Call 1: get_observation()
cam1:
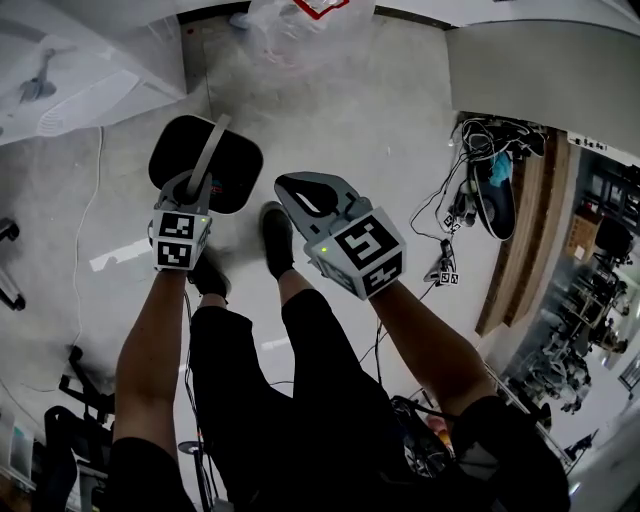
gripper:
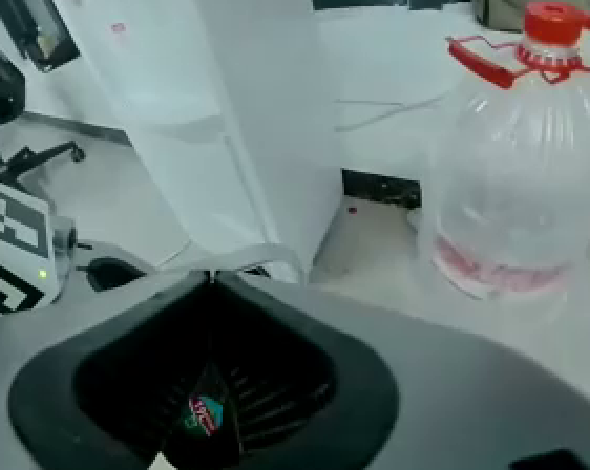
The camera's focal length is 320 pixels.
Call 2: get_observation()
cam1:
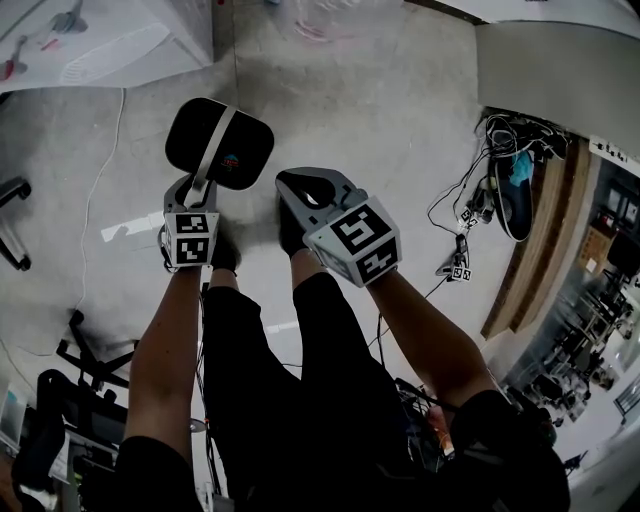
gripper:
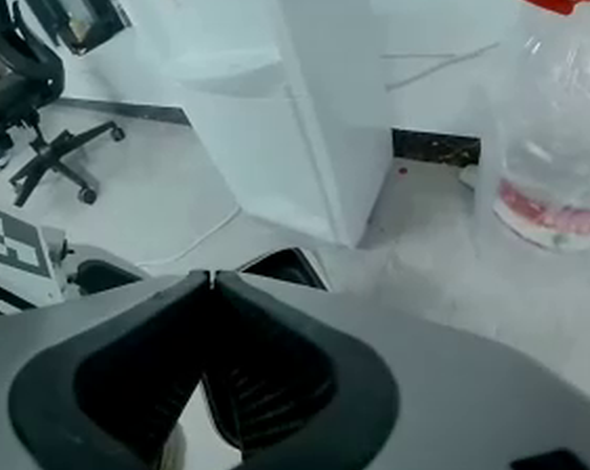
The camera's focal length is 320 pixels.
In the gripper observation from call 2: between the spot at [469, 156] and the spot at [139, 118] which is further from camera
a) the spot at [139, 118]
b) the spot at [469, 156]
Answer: a
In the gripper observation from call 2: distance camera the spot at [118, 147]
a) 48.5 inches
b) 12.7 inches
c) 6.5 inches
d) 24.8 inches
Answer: a
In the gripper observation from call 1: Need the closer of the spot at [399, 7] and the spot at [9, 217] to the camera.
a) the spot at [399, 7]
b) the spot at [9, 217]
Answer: b
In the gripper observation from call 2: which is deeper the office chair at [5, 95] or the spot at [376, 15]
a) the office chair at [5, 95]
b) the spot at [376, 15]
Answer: a
